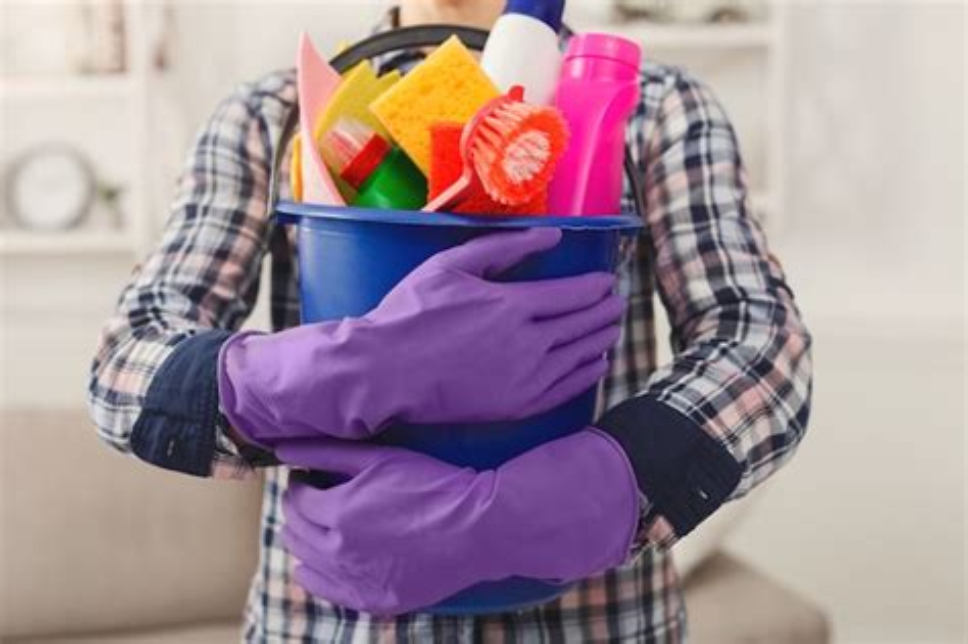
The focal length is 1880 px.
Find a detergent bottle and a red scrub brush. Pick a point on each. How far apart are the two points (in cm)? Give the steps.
Detergent bottle: pixel (595, 123), depth: about 138.6 cm
Red scrub brush: pixel (507, 152), depth: about 127.0 cm
Difference in the image plane: about 7.3 cm
Depth difference = 138.6 - 127.0 = 11.6 cm
Straight-line distance = sqrt(difference in the image plane^2 + depth difference^2) = sqrt(7.3^2 + 11.6^2) = 13.7 cm
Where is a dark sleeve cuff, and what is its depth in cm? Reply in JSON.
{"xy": [184, 409], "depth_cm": 145.4}
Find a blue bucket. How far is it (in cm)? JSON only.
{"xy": [382, 262], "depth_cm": 135.2}
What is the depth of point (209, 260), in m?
1.661
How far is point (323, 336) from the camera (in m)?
1.346
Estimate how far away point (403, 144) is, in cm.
136.0
